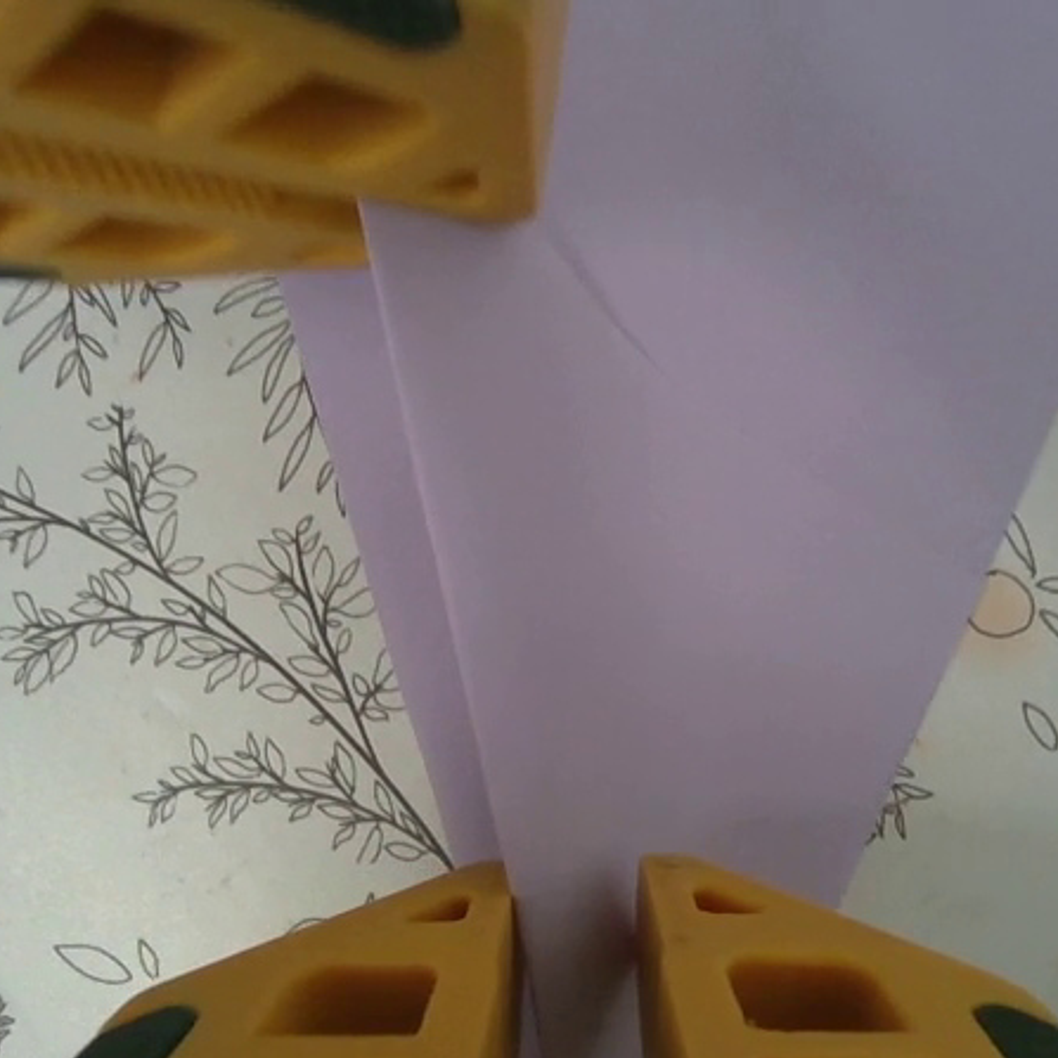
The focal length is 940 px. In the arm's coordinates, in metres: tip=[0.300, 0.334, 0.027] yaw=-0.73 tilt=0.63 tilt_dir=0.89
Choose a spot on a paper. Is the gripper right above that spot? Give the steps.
Paper: at (727, 408)
Where the gripper would land: (583, 893)
Offset right in the picture ≈ 0.016 m
Offset up in the picture ≈ 0.054 m
Picture right, in the arm's axes = (cos(yaw), sin(yaw)) = (cos(-0.73), sin(-0.73)) = (0.745, -0.667)
Picture up, in the arm's axes = (-sin(yaw), cos(yaw)) = (0.667, 0.745)
Move = offset right × picture right + offset up × picture up = 0.016 × (0.745, -0.667) + 0.054 × (0.667, 0.745) = (0.048, 0.030) m
New position = tip + move = (0.300, 0.334) + (0.048, 0.030) = (0.348, 0.364) m
Distance to move = √(0.048² + 0.030²) = 0.057 m
Lined up (within 0.02 m)? 0.057 ≥ 0.02, so no
